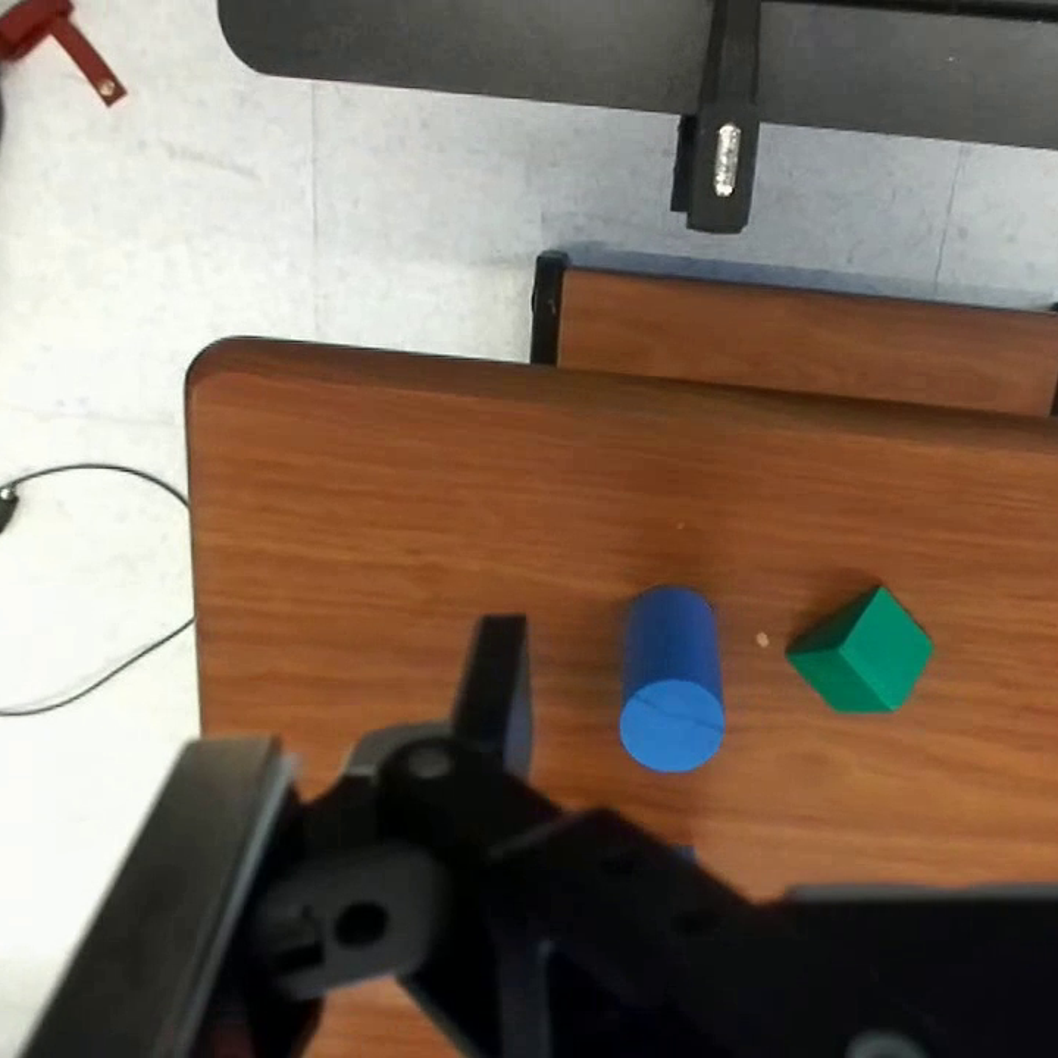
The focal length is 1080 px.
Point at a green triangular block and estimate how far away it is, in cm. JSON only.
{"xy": [864, 654], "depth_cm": 33.4}
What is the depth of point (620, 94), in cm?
33.6
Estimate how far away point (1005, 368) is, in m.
0.963
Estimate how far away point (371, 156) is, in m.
1.022
